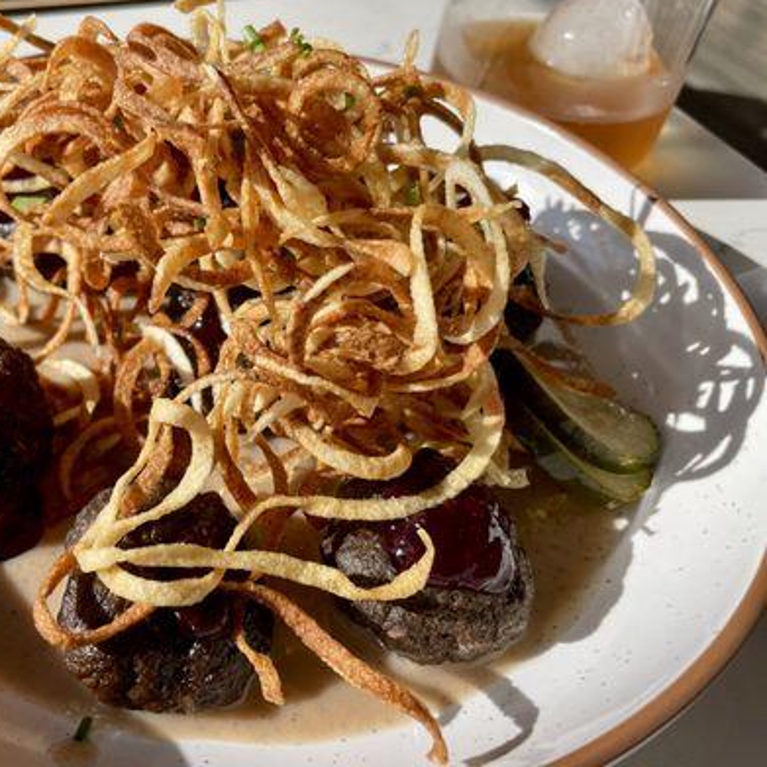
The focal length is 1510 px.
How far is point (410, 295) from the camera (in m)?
0.295
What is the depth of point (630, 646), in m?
0.301
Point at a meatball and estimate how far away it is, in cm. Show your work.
Pixel: (167, 634)
Endpoints: (108, 491), (177, 711)
Apparent size = sqrt((177 - 108)^2 + (711 - 491)^2) = 231 px
True size ≈ 4.4 cm
Distance = focal length * true size / apparent size = 1510 * 4.4 / 231 = 28.8 cm
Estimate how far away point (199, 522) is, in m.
0.295
